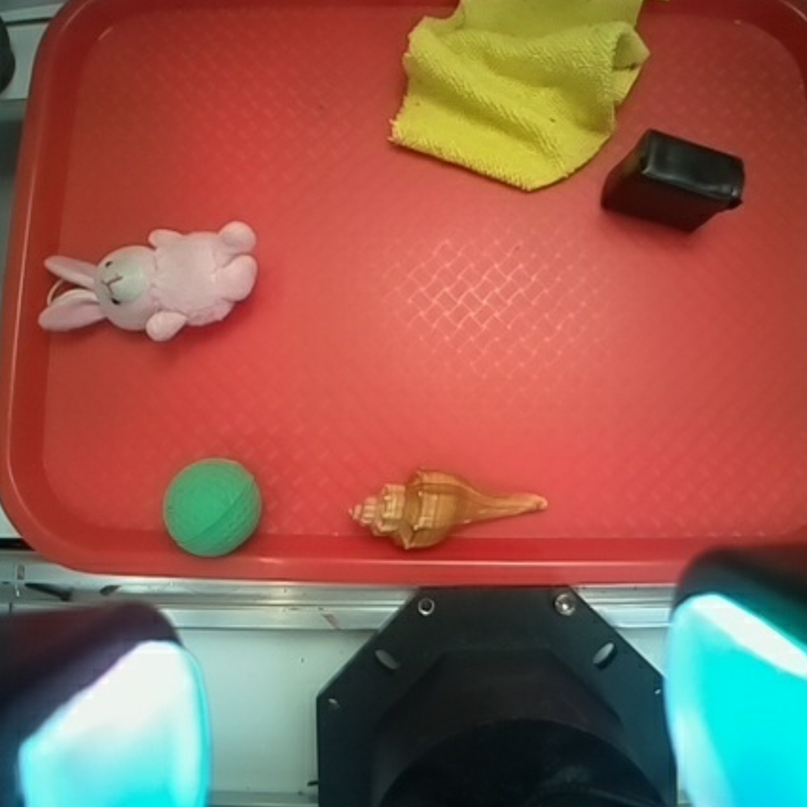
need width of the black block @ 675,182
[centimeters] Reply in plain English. The real width of the black block @ 675,182 is roughly 5.6 cm.
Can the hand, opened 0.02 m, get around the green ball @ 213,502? No
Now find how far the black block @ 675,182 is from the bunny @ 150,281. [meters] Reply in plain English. The distance of the bunny @ 150,281 from the black block @ 675,182 is about 0.227 m.
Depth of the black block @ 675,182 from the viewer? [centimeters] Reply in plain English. Along the camera's viewing axis, the black block @ 675,182 is 26.5 cm out.
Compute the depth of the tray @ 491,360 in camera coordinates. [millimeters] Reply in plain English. Measured from the camera, the tray @ 491,360 is 290 mm away.
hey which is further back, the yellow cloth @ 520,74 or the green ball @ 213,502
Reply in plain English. Seen from the camera, of the yellow cloth @ 520,74 and the green ball @ 213,502 the further one is the yellow cloth.
